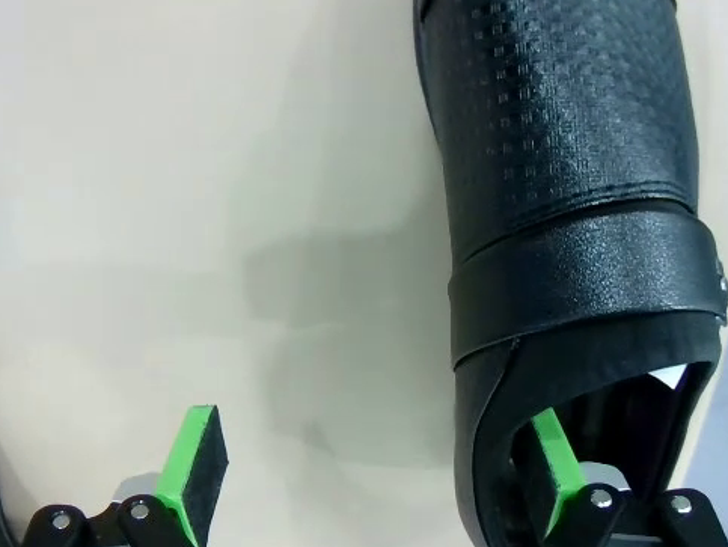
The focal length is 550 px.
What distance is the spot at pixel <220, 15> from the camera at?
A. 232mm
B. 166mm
B

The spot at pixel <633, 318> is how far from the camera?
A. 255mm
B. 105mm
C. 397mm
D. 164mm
B

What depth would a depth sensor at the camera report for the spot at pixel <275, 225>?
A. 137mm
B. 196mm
B

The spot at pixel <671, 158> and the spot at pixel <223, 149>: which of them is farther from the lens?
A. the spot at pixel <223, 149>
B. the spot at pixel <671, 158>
A

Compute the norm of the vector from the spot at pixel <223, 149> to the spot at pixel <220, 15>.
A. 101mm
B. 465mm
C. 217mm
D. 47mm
D

